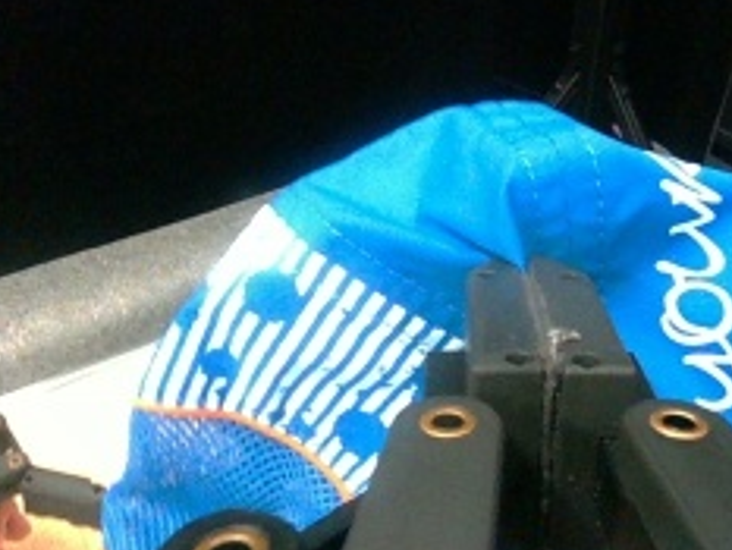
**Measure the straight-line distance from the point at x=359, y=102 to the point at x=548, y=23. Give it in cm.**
45 cm.

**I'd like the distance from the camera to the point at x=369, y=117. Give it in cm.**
140 cm.

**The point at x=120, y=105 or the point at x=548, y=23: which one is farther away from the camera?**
The point at x=548, y=23.

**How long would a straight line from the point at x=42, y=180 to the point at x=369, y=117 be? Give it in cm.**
59 cm.

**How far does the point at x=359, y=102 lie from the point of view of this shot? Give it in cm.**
136 cm.

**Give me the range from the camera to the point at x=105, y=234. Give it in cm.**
132 cm.

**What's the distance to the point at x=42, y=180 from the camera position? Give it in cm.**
120 cm.

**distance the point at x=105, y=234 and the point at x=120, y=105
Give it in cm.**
26 cm.

